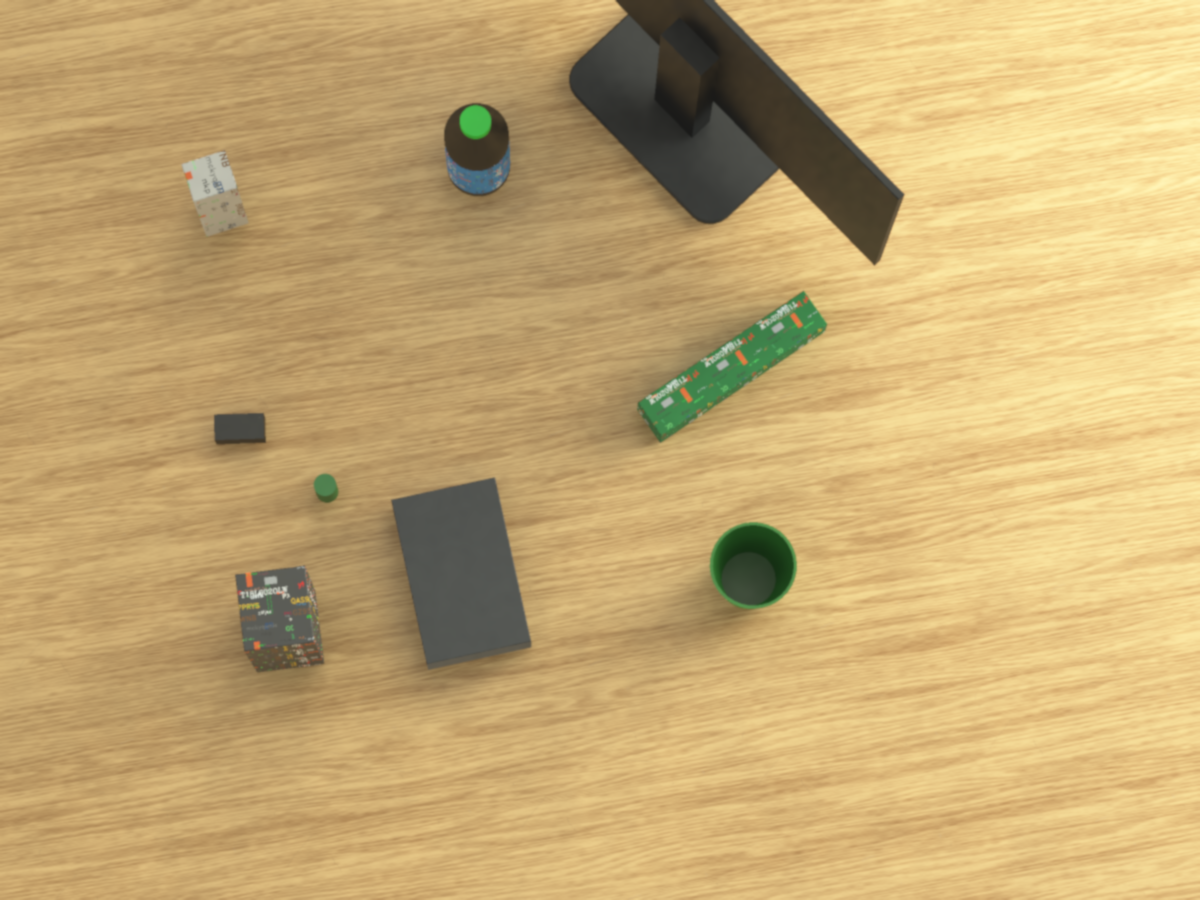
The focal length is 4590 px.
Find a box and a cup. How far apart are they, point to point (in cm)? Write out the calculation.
Box: at (461, 573), depth ~ 450.2 cm
Cup: at (753, 565), depth ~ 455.7 cm
Gap across the image ~ 28.8 cm
Depth gap = 455.7 - 450.2 = 5.5 cm
Distance = sqrt(gap across the image**2 + depth gap**2) = sqrt(28.8**2 + 5.5**2) = 29.3 cm
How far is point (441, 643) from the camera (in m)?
4.491
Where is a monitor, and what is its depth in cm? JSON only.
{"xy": [725, 120], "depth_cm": 462.0}
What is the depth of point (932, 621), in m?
4.555
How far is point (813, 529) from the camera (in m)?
4.568
